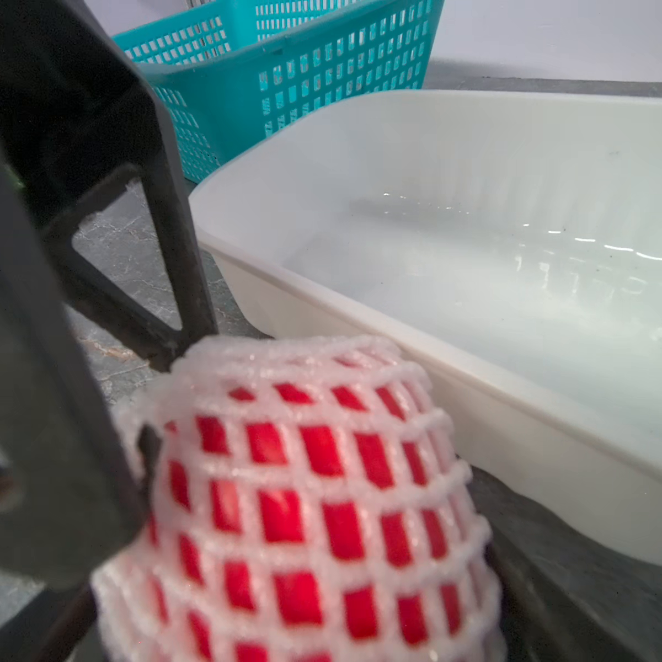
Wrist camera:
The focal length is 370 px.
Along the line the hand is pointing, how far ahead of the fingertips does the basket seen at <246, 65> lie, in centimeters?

17.6 cm

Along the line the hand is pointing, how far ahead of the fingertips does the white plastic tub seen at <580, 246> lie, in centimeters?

11.6 cm

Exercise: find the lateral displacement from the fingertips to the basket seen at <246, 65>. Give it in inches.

left: 1.2 in

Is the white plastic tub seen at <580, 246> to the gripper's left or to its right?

right

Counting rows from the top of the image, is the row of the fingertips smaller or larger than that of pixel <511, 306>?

larger

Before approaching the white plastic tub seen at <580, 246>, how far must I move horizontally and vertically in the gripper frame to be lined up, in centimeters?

right: 13.6 cm, up: 3.7 cm

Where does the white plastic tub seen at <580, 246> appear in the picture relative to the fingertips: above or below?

above

